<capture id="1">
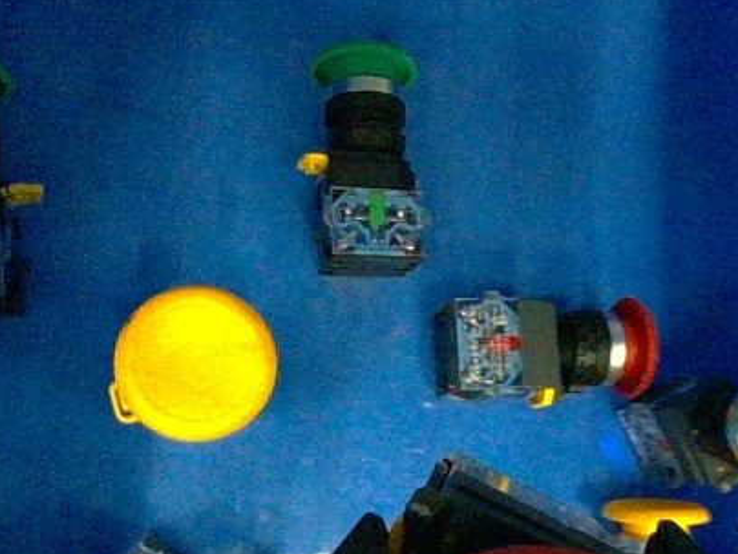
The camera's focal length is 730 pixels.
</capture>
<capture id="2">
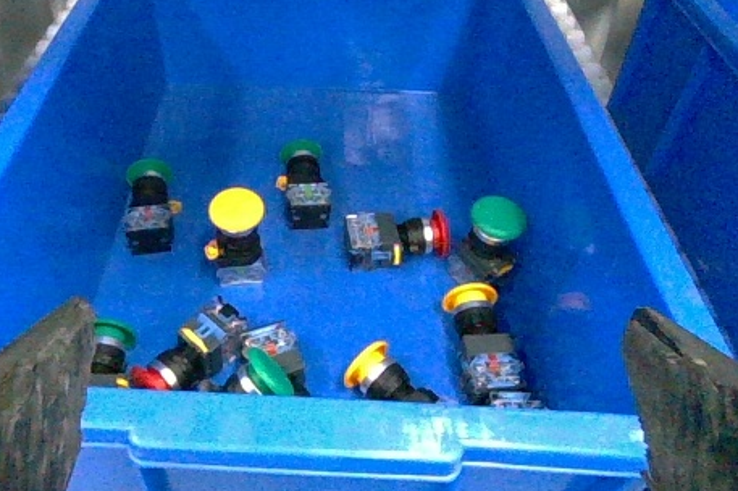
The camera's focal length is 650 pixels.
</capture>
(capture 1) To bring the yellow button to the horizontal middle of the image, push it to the right.
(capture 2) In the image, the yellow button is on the left.
